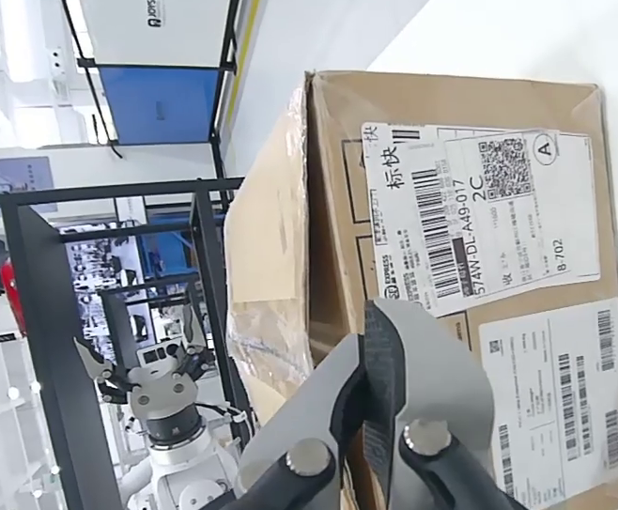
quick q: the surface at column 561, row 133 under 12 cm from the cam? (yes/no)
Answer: No
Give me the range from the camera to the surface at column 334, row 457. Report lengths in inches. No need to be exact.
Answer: 3 in
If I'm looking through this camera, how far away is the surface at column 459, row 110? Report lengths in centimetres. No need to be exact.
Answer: 20 cm
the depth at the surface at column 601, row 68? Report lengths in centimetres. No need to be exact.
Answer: 23 cm
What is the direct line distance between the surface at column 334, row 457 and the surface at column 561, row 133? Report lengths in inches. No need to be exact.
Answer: 8 in
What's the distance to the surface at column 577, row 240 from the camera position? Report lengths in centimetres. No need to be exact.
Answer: 22 cm
